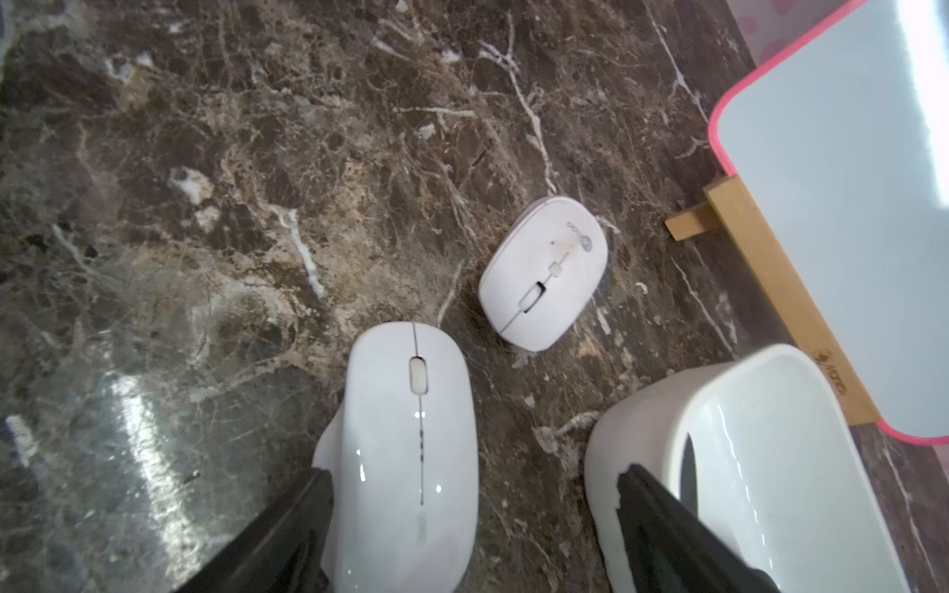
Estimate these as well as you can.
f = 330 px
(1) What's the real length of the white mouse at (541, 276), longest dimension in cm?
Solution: 9.0
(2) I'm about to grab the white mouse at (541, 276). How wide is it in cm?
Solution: 6.1
